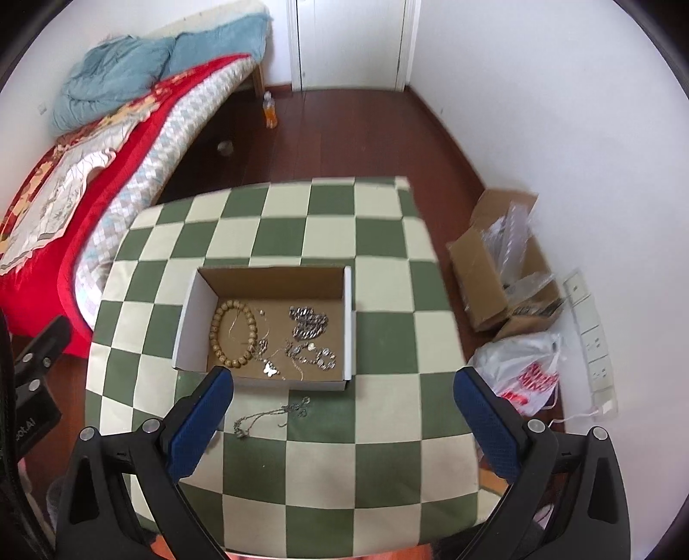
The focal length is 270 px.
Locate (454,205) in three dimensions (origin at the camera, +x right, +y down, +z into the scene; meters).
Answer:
(0.507, -0.396, 1.079)

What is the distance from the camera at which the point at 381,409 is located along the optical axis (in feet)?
0.917

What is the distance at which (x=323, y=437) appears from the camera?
0.263m

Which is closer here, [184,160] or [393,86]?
[184,160]

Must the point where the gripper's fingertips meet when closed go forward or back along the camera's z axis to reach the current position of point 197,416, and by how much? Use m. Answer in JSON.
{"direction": "back", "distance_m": 0.058}

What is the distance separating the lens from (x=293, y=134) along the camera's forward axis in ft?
4.354

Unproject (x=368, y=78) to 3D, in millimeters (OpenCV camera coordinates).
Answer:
(213, -1783, 1666)

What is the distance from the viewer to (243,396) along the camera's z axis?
0.281 metres

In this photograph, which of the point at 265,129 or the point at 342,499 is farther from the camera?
the point at 265,129

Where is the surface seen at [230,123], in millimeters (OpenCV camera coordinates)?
(-773, -1166, 1435)

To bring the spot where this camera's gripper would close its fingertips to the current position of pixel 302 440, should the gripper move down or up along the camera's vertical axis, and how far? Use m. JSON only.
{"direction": "down", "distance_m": 0.127}

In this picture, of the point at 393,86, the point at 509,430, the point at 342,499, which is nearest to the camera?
the point at 509,430

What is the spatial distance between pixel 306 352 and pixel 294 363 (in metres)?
0.019

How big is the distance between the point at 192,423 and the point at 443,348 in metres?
0.303

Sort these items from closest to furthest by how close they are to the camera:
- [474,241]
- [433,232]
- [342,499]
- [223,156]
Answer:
[342,499] < [474,241] < [433,232] < [223,156]

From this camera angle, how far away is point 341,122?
1401mm

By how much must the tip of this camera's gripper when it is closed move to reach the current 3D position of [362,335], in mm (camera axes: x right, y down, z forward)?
(23, 15, 192)

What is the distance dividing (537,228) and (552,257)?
12.3cm

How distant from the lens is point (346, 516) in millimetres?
217

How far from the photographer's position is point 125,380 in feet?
0.898

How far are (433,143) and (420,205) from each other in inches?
24.36

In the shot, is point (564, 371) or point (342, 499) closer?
point (342, 499)

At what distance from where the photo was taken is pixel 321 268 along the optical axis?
0.285 m

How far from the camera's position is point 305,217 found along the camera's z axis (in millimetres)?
409

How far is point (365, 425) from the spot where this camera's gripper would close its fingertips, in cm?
18.1

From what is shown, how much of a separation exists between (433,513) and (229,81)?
1.581 metres

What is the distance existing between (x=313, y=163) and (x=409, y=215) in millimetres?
945
